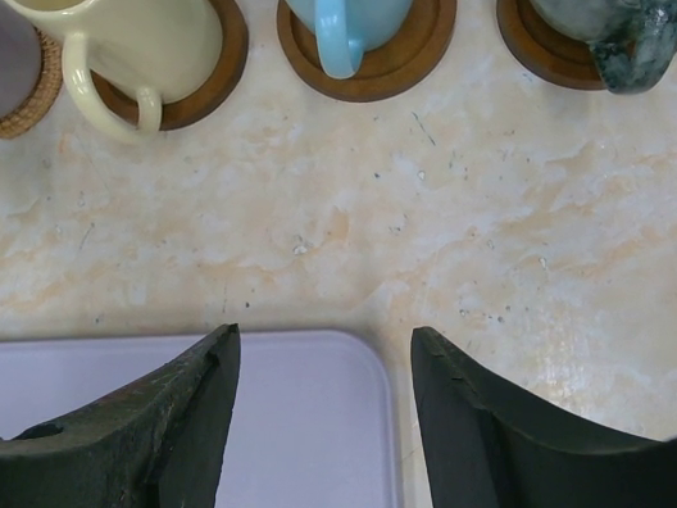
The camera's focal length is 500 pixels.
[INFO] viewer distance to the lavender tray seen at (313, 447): 28.1 centimetres.
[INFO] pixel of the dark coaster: (371, 75)
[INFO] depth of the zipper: Not visible.
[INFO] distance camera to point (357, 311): 29.1 centimetres.
